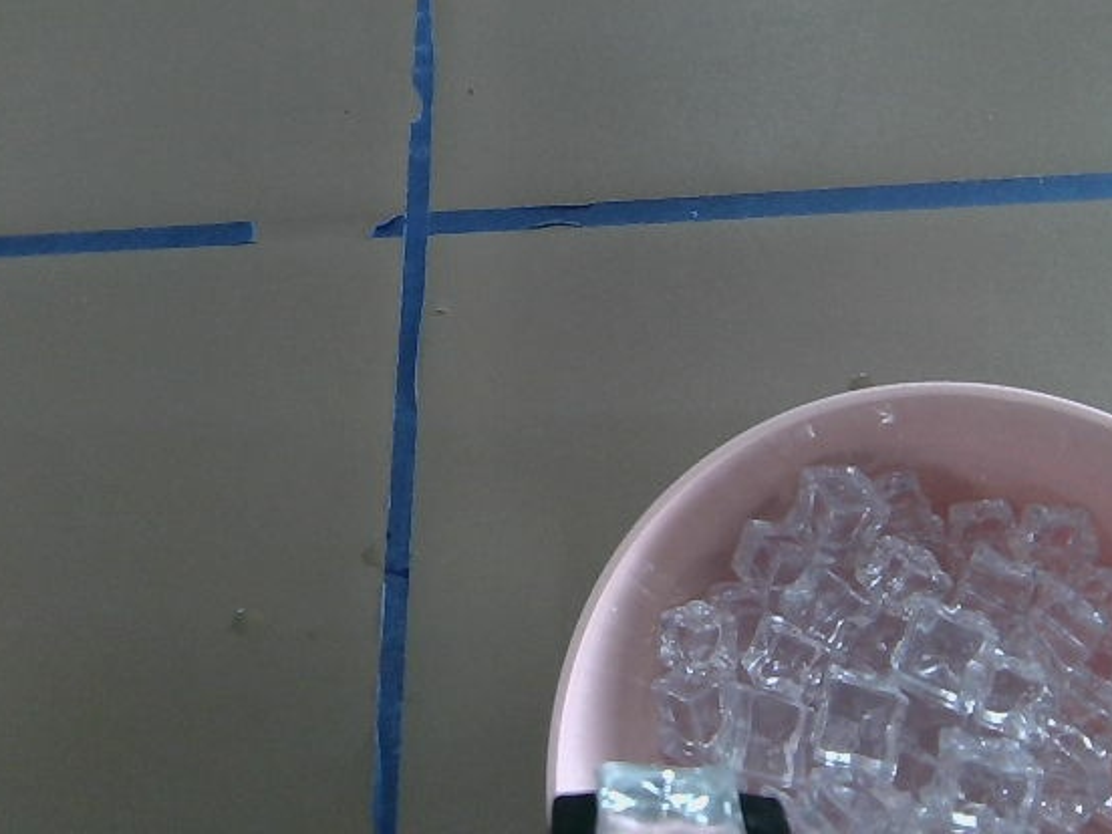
> Is the ice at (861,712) too wide to fit between gripper fingers opened all the way to 34 millimeters?
a) Yes
b) No
b
> pick left or right: which way must the ice move to be horizontally centred in the image?
a) left
b) right
a
> If the camera stays put, does the pink bowl at (978,440) need to go right or left to end up horizontally centred?
a) left
b) right
a
